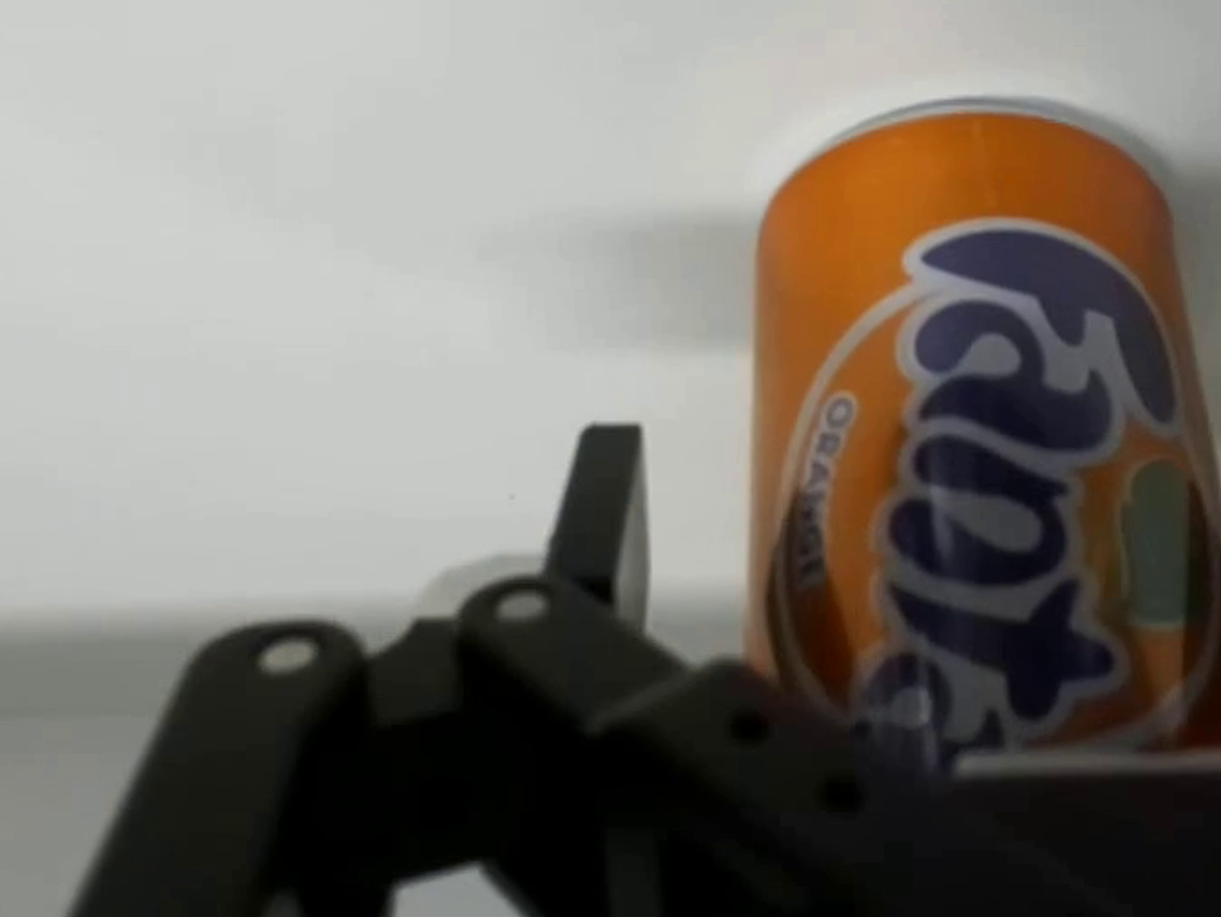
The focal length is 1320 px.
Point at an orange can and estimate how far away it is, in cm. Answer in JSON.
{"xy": [993, 580], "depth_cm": 12.8}
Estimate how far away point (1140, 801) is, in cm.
9.1
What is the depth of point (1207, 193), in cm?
17.9
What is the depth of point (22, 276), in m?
0.21
